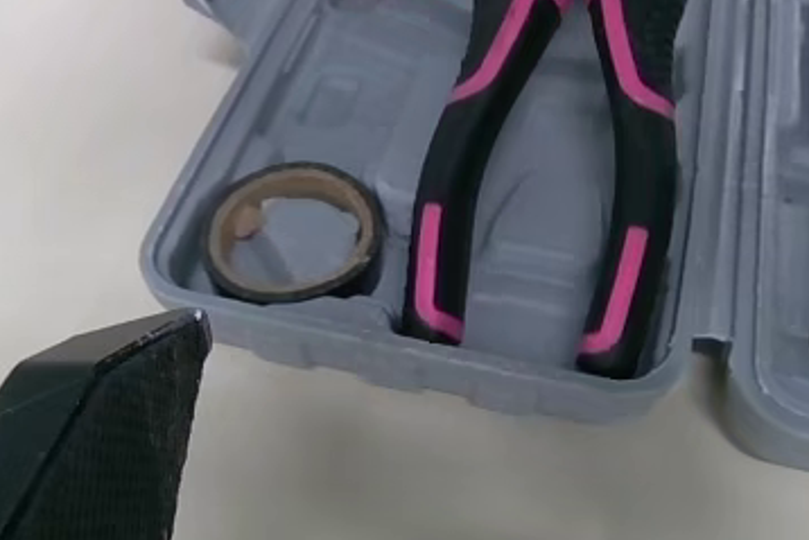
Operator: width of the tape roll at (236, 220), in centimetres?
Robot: 4.2 cm
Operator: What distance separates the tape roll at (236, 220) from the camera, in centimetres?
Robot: 21.5 cm
